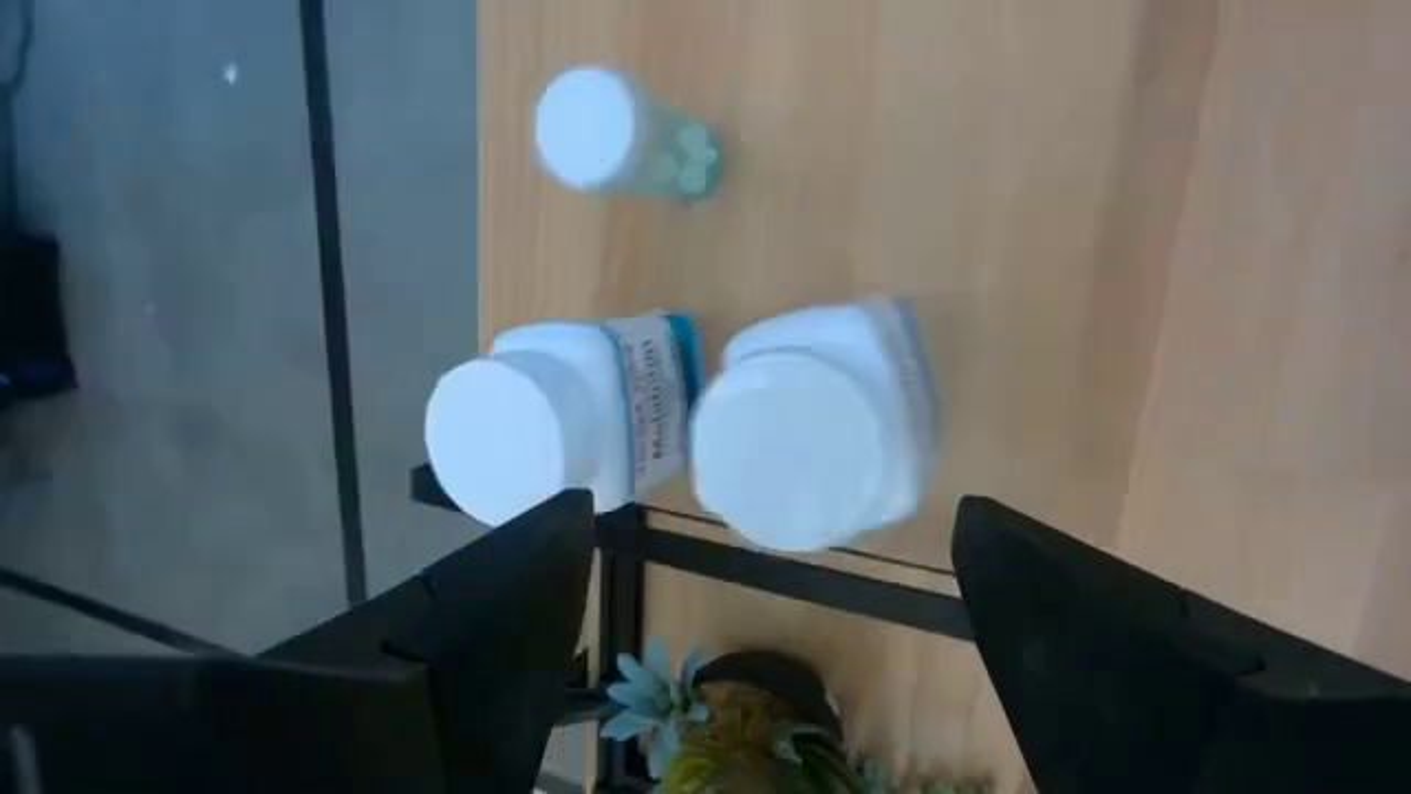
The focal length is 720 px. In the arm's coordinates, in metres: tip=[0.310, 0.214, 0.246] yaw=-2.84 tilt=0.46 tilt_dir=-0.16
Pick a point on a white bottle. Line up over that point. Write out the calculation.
White bottle: at (816, 426)
Going straight down, the gripper lands at: (823, 486)
Error right in the picture ≈ -0.002 m
Error up in the picture ≈ 0.011 m
Picture right, in the arm's axes = (cos(yaw), sin(yaw)) = (cos(-2.84), sin(-2.84)) = (-0.955, -0.297)
Picture up, in the arm's axes = (-sin(yaw), cos(yaw)) = (0.297, -0.955)
Move = error right × picture right + error up × picture up = -0.002 × (-0.955, -0.297) + 0.011 × (0.297, -0.955) = (0.005, -0.010) m
Target = tip + move = (0.310, 0.214) + (0.005, -0.010) = (0.315, 0.204) m
Length of the move = √(0.005² + (-0.010)²) = 0.011 m
Lined up already (within 0.02 m)? 0.011 < 0.02, so yes
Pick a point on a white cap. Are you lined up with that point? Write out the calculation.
White cap: at (512, 440)
Going straight down, the gripper lands at: (823, 486)
Error right in the picture ≈ -0.068 m
Error up in the picture ≈ 0.003 m
Picture right, in the arm's axes = (cos(yaw), sin(yaw)) = (cos(-2.84), sin(-2.84)) = (-0.955, -0.297)
Picture up, in the arm's axes = (-sin(yaw), cos(yaw)) = (0.297, -0.955)
Move = error right × picture right + error up × picture up = -0.068 × (-0.955, -0.297) + 0.003 × (0.297, -0.955) = (0.066, 0.017) m
Target = tip + move = (0.310, 0.214) + (0.066, 0.017) = (0.376, 0.231) m
Length of the move = √(0.066² + 0.017²) = 0.068 m
Lined up (within 0.02 m)? 0.068 ≥ 0.02, so no
